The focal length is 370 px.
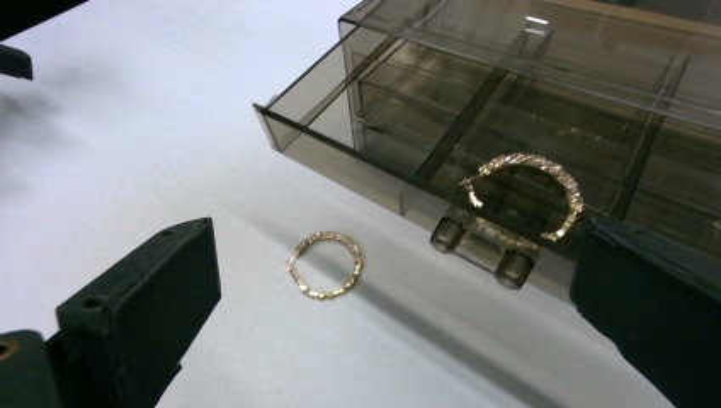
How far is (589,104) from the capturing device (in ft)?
0.490

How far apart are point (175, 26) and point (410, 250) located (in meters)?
0.385

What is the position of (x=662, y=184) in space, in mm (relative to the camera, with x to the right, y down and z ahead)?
(125, -8, 152)

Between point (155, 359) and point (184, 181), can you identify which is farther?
point (184, 181)

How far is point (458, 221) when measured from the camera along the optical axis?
0.133 meters

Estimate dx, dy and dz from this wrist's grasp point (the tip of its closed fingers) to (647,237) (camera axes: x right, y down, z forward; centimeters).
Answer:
(5.0, 0.0, -3.7)

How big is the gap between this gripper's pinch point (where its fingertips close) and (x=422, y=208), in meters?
0.033

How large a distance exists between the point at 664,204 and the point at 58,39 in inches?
22.80

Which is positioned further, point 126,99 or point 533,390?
point 126,99

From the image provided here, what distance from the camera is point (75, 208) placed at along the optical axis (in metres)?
0.269

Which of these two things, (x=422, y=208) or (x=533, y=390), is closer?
(x=422, y=208)

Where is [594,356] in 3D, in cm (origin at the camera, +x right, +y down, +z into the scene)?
(11.6, 7.5, 18.1)

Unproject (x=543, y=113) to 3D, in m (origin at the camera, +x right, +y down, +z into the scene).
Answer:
(0.080, -0.040, 0.161)

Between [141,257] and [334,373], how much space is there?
142 millimetres

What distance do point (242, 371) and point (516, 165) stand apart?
6.67 inches

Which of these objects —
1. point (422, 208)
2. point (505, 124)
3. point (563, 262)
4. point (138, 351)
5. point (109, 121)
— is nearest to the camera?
point (138, 351)

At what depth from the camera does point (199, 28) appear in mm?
409

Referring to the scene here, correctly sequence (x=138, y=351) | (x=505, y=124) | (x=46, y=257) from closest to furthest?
1. (x=138, y=351)
2. (x=505, y=124)
3. (x=46, y=257)

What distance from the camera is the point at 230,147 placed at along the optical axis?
0.958 ft

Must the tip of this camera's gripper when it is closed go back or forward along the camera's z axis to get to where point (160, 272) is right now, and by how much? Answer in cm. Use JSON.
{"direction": "back", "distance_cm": 4.5}

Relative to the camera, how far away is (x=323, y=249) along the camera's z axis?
0.230 metres

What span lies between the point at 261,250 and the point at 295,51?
0.221m

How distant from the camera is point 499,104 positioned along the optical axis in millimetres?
172

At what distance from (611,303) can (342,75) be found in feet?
0.539

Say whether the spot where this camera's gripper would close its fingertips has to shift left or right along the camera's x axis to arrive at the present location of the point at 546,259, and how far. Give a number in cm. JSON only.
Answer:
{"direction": "right", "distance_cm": 5.1}

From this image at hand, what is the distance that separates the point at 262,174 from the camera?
0.272 meters

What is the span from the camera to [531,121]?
0.546ft
